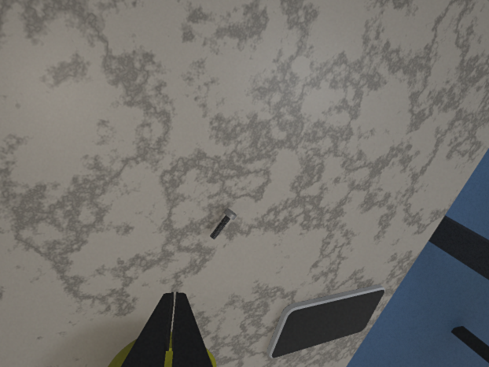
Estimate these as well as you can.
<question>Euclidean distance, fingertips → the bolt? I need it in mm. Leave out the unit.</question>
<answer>119</answer>
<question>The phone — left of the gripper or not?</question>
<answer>No.</answer>
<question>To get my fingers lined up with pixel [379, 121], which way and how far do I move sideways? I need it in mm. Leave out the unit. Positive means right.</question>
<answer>159</answer>
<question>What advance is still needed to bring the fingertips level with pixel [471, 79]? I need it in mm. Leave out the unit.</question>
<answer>201</answer>
